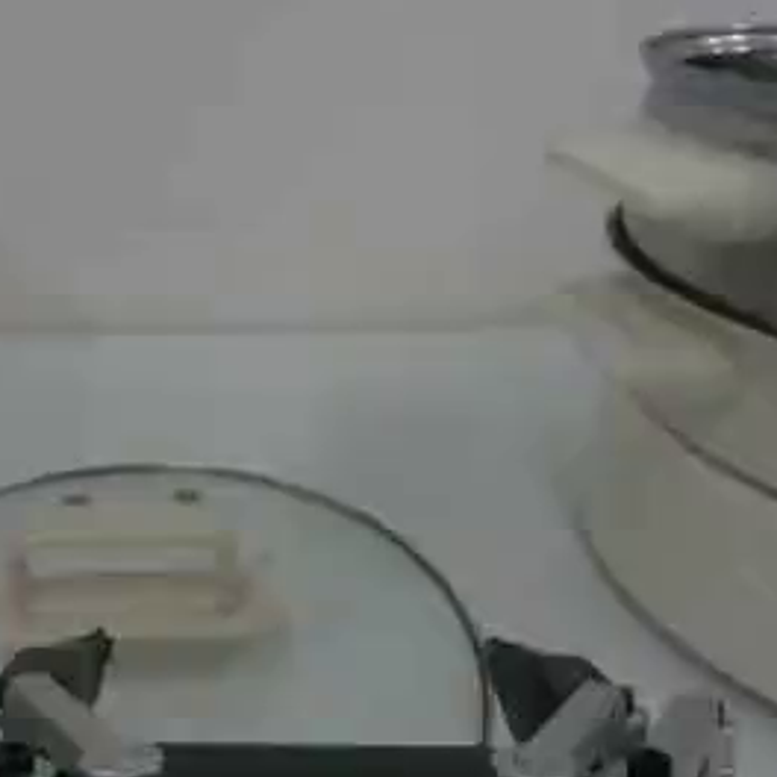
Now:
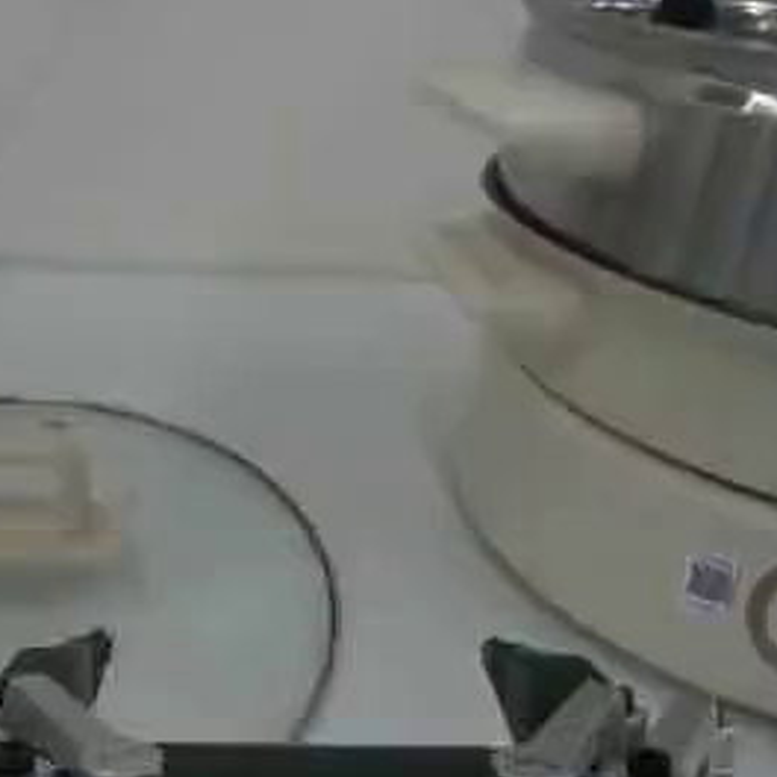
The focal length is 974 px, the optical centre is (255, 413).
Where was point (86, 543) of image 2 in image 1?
[237, 617]
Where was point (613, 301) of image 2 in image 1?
[757, 359]
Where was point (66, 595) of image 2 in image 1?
[222, 669]
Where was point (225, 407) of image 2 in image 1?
[348, 468]
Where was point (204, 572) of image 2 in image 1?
[347, 637]
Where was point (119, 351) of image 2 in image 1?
[239, 416]
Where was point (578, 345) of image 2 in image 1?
[720, 403]
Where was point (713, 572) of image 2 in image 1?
out of view
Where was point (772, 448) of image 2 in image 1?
out of view
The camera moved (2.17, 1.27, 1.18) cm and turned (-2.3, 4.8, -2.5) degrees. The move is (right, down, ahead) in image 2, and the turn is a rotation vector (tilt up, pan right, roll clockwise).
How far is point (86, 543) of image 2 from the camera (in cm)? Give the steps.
Match in image 1: (237, 617)
Lens distortion: small
Without the rotation = (237, 617) rotated by (2.3, -4.8, 2.5) degrees = (147, 575)
Disparity in x = 147 - 86 = 61 px
Pixels from centre = 147 - 255 = -108 px
Depth = (focal length * move right - pixels from centre * move ahead) / disparity = (974 * 2.17 - (-108) * 1.18) / 61 = (2113.58 - (-127.44)) / 61 = 2241.02 / 61 = 36.7 cm
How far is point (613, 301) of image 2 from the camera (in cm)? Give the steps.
Match in image 1: (757, 359)
Lens distortion: small
Without the rotation = (757, 359) rotated by (2.3, -4.8, 2.5) degrees = (662, 342)
Disparity in x = 662 - 613 = 49 px
Pixels from centre = 662 - 255 = 407 px
Depth = (focal length * move right - pixels from centre * move ahead) / disparity = (974 * 2.17 - 407 * 1.18) / 49 = (2113.58 - 480.26) / 49 = 1633.32 / 49 = 33.3 cm
